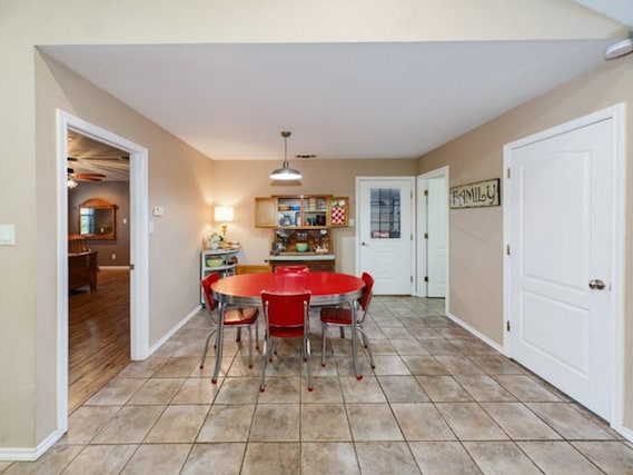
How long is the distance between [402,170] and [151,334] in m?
4.23

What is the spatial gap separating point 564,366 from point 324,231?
3.50m

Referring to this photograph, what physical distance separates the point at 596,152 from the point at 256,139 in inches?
127

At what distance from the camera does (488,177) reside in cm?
308

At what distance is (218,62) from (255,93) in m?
0.48

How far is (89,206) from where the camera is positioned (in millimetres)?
8265

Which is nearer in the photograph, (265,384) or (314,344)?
(265,384)

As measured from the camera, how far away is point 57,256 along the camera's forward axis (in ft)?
6.14

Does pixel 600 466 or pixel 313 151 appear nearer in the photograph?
pixel 600 466

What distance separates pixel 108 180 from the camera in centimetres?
825

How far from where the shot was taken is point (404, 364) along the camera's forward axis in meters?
2.71

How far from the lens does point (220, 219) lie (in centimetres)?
478

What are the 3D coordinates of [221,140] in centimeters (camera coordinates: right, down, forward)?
(-118, -122, 377)

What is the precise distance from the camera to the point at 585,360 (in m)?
2.07

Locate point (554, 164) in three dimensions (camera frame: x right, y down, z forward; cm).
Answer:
(185, -57, 228)

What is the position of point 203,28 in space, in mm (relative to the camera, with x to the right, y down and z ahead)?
(-663, -1228, 1763)

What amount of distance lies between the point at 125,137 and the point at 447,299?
162 inches

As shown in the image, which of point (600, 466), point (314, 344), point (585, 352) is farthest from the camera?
point (314, 344)

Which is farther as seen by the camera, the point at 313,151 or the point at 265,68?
the point at 313,151

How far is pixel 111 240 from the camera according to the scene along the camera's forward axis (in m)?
8.43

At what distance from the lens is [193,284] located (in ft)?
13.8

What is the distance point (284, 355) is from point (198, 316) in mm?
1796

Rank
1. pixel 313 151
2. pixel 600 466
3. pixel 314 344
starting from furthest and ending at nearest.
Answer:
pixel 313 151 > pixel 314 344 > pixel 600 466
